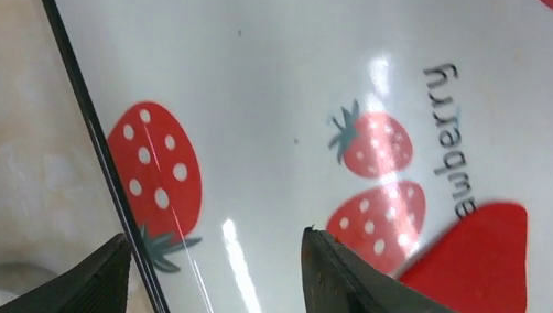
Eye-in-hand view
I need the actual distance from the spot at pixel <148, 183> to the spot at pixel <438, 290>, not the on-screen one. 16 centimetres
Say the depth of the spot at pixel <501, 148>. 25 centimetres
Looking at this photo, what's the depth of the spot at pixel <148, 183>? 22 centimetres
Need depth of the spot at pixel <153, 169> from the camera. 22 centimetres
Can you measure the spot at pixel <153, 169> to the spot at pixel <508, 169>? 18 centimetres
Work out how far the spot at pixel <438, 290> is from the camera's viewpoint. 25 centimetres
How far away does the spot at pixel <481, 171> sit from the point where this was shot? 25 centimetres
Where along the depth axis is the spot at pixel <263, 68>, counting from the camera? 22 centimetres
